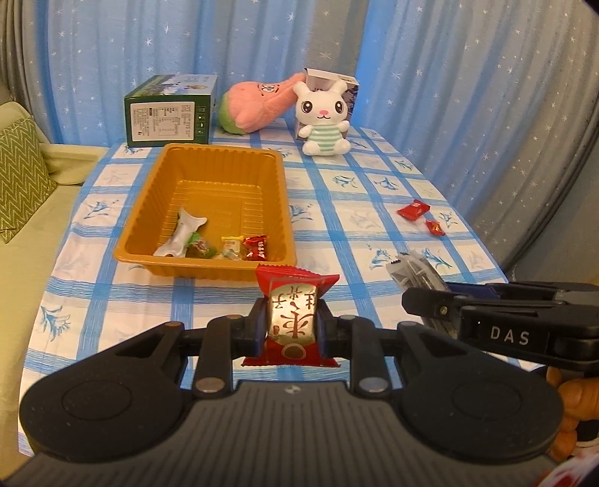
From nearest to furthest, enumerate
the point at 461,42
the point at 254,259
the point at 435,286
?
the point at 435,286
the point at 254,259
the point at 461,42

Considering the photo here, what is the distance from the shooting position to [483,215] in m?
1.156

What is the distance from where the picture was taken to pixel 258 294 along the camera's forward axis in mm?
351

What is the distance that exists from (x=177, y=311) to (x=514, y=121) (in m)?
1.270

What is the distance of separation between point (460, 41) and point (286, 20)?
0.586m

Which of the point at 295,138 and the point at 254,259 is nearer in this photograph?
the point at 254,259

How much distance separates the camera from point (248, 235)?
0.422 m

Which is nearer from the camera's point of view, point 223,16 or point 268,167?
point 268,167

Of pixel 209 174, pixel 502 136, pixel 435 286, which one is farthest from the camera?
pixel 502 136

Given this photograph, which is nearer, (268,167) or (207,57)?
(268,167)

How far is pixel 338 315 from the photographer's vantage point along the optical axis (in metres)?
0.349

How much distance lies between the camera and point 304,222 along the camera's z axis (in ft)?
1.553

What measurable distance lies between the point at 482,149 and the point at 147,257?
47.07 inches

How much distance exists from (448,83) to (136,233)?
1.002m

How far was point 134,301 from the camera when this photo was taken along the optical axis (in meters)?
0.304

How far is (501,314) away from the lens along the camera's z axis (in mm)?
99

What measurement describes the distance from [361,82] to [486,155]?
0.613 meters

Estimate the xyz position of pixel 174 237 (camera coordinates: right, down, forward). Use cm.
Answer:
(-16.0, 0.0, 35.7)

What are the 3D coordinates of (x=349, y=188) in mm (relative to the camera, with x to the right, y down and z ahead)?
(119, -101, 573)

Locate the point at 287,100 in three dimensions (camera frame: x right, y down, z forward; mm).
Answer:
(-13, -343, 646)

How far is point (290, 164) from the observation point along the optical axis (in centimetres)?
60.6

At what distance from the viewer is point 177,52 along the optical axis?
2.380 feet

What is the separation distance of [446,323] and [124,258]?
0.309m
